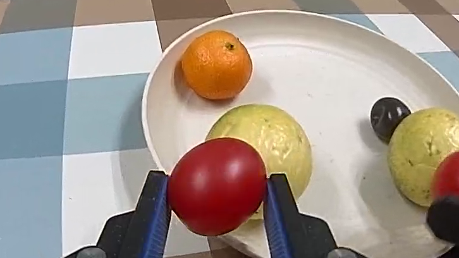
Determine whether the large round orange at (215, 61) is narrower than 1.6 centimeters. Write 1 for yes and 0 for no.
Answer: 0
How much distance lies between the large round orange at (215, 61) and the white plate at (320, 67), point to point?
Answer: It's about 9.1 centimeters.
